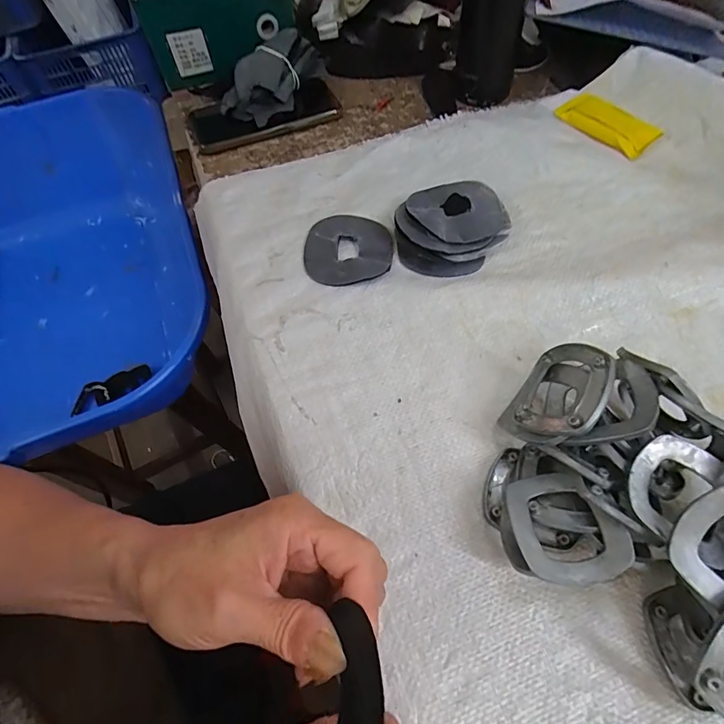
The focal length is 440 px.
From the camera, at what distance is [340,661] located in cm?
16.6

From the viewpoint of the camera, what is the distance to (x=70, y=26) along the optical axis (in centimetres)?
148.5

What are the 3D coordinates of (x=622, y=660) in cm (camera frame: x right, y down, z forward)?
(13.9, 16.0, 23.8)

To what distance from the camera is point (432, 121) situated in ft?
1.593

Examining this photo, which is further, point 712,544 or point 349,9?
point 349,9

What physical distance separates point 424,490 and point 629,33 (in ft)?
1.745

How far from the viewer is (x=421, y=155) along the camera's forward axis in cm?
46.2

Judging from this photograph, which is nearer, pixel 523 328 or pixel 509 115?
pixel 523 328

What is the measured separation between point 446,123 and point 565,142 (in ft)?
0.412

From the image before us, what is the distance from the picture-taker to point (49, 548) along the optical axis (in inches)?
8.45

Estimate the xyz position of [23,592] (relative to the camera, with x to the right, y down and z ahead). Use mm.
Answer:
(-170, 115, 223)

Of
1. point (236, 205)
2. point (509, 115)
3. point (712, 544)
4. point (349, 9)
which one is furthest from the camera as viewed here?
point (349, 9)

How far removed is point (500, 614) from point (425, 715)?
64 mm

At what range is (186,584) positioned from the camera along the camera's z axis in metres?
0.181

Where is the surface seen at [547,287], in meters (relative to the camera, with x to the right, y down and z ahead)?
(0.150, -0.060, 0.358)

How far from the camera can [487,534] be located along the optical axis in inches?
10.78

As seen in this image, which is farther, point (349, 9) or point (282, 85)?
point (349, 9)

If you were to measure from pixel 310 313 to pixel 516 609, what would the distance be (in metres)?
0.246

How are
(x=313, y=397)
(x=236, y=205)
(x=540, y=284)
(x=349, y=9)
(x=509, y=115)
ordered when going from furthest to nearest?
(x=349, y=9), (x=509, y=115), (x=236, y=205), (x=540, y=284), (x=313, y=397)

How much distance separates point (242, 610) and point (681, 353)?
34.6 centimetres

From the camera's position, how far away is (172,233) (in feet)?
2.445

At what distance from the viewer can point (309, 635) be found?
0.560 feet

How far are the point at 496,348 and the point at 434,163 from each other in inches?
8.86
